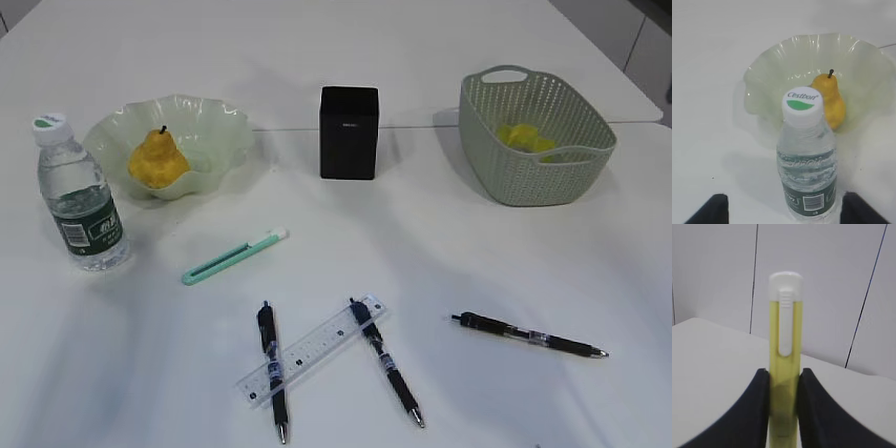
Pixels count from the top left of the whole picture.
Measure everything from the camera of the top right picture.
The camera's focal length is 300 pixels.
Prompt: Which one is the hand closer to, the pear at (830, 104) or the bottle at (805, 164)?
[A] the bottle [B] the pear
Response: A

Prompt: From the jaws, how far left or right is the plate at (766, 72)?
[A] 0.02 m left [B] 0.02 m right
Response: A

Prompt: Tell me whether the jaws would still fall short of the plate at (766, 72) once pushed 0.25 m along their axis.
[A] No [B] Yes
Response: B

